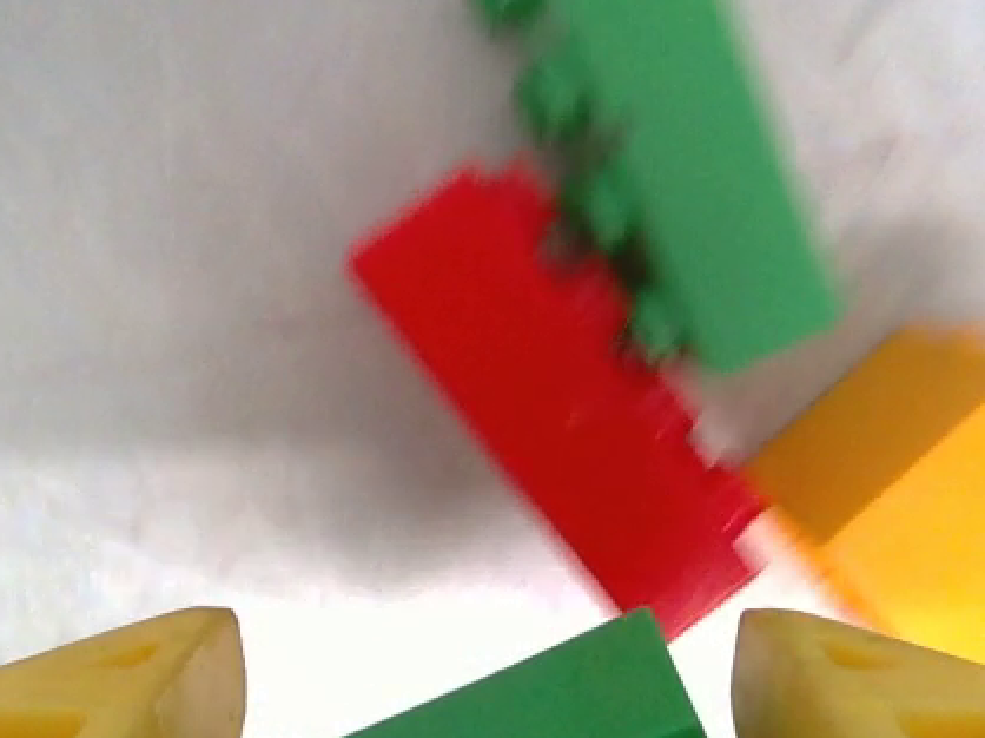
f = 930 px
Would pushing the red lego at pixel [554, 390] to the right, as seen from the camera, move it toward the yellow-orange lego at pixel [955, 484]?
yes
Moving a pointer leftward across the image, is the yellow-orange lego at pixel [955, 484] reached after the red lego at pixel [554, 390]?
no
